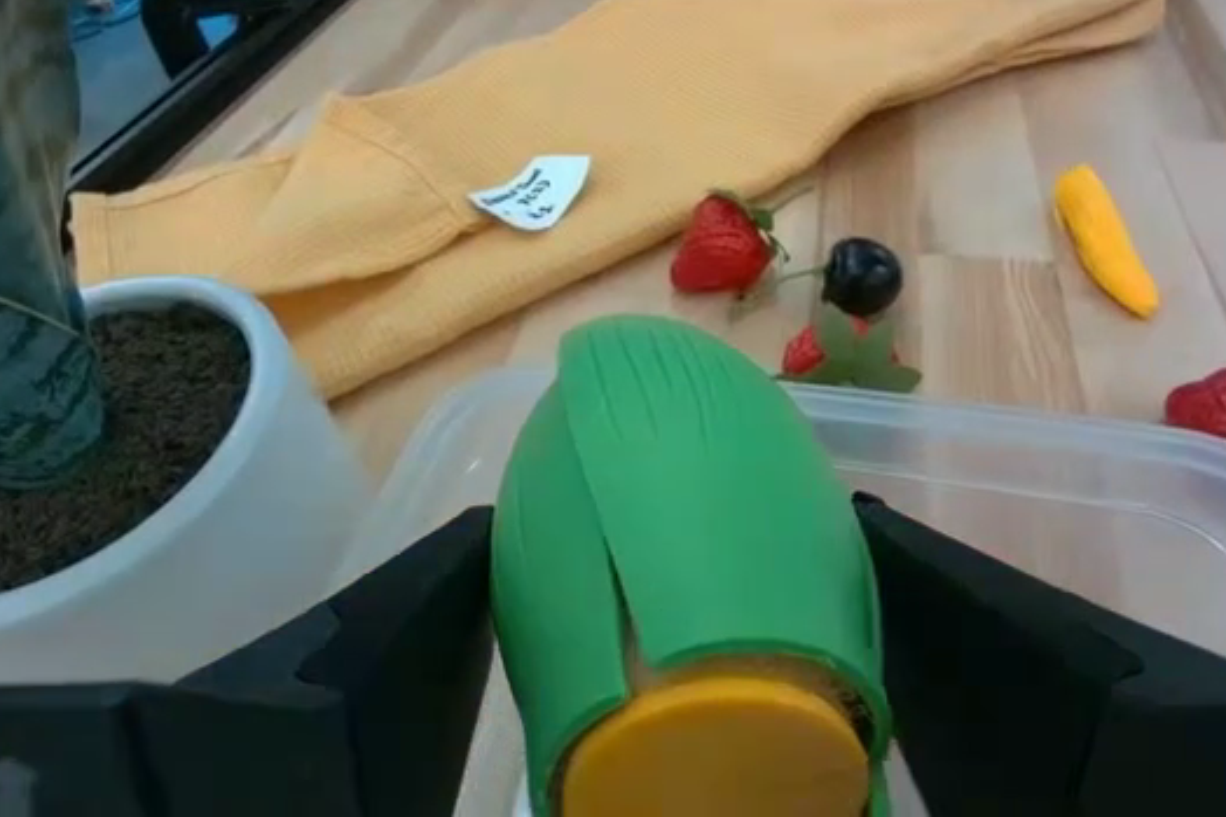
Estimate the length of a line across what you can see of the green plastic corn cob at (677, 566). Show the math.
Real span: about 4.3 cm
Edges: (492, 566), (871, 566)
Span in the image = 871 - 492 = 379 px
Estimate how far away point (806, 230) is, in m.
0.283
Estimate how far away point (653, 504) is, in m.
0.081
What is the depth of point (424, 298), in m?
0.269
